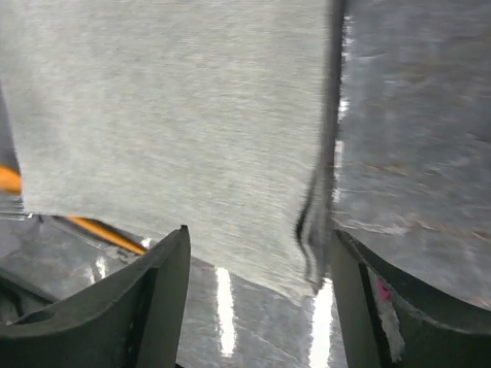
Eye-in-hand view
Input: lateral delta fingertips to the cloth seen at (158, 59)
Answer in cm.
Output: 5.7 to the left
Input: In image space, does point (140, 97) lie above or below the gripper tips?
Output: above
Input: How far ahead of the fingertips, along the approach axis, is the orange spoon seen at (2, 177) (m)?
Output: 0.151
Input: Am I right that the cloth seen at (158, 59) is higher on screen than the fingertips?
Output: yes
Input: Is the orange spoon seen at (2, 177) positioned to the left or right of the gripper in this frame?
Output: left
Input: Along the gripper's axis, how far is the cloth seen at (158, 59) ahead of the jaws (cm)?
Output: 11.7
